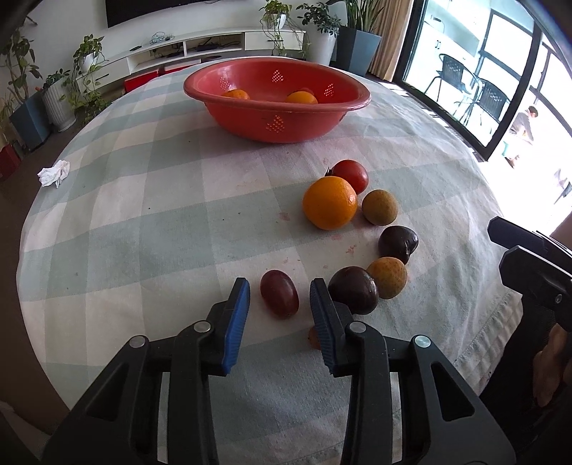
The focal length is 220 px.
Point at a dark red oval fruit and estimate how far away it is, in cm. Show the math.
Pixel: (279, 293)
Edge pixels: (267, 271), (291, 315)
Apparent size = √((291 - 267)² + (315 - 271)²) = 50 px
Physical size ≈ 2.8 cm
Depth = focal length · physical size / apparent size = 220 · 2.8 / 50 = 12.3 cm
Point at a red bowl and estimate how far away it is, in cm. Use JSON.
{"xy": [275, 118], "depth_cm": 16.0}
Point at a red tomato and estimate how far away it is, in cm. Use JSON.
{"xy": [352, 175], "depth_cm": 15.6}
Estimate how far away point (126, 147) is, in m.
0.20
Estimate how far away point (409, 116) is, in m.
0.30
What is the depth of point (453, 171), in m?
0.22
